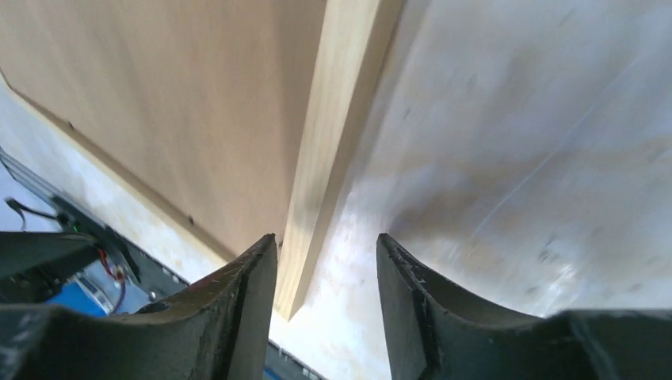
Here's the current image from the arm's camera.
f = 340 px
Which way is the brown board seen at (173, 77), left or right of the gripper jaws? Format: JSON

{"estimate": "left"}

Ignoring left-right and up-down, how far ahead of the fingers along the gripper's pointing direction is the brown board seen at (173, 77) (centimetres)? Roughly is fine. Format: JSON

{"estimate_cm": 7}

